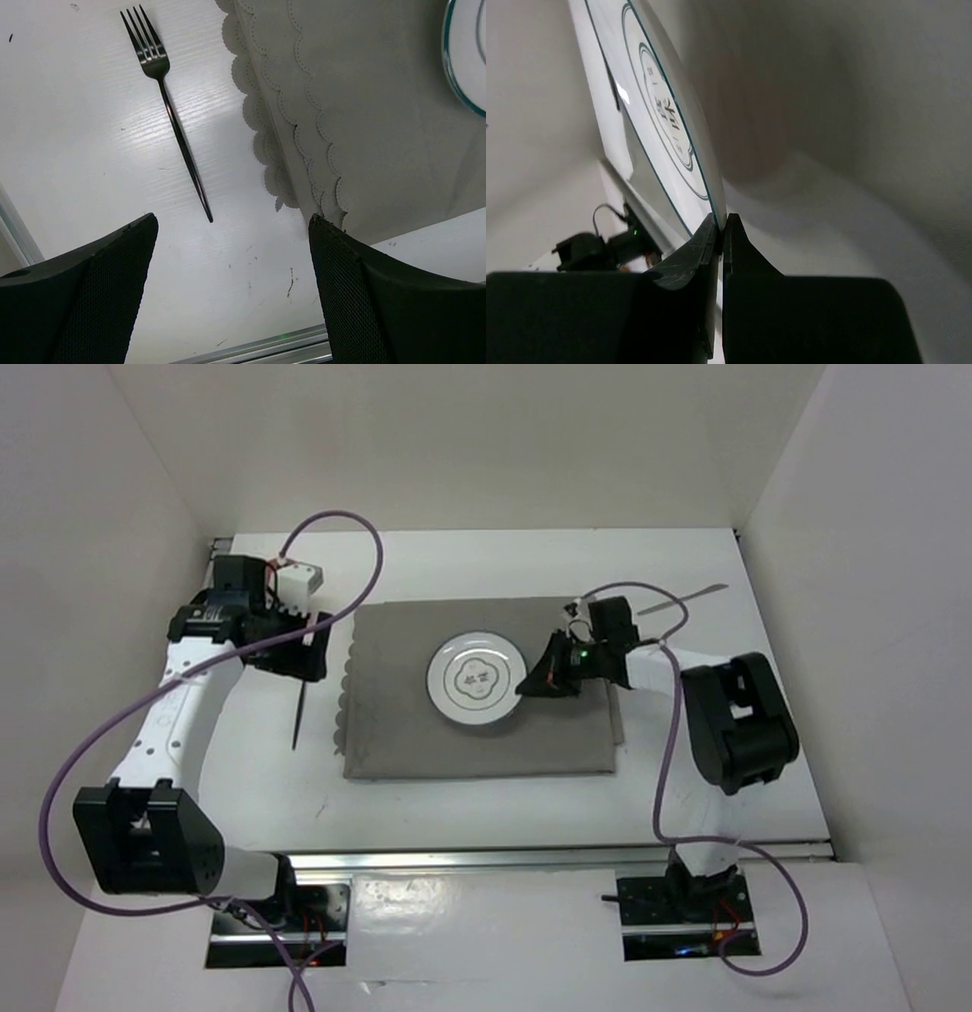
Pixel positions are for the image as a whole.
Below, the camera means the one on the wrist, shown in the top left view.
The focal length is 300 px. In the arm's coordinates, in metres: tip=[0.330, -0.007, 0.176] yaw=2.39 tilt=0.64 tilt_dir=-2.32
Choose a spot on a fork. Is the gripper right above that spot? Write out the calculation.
Fork: pixel (173, 125)
Where the gripper would land: (238, 162)
Gap right in the picture: about -0.065 m
Gap up in the picture: about 0.038 m
Picture right, in the arm's axes = (cos(yaw), sin(yaw)) = (cos(2.39), sin(2.39)) = (-0.731, 0.683)
Picture up, in the arm's axes = (-sin(yaw), cos(yaw)) = (-0.683, -0.731)
Move = gap right * picture right + gap up * picture up = -0.065 * (-0.731, 0.683) + 0.038 * (-0.683, -0.731) = (0.022, -0.072) m
Target = tip + move = (0.330, -0.007) + (0.022, -0.072) = (0.352, -0.079) m
Distance to move = sqrt(0.022^2 + (-0.072)^2) = 0.075 m
Lined up (within 0.02 m)? 0.075 >= 0.02, so no
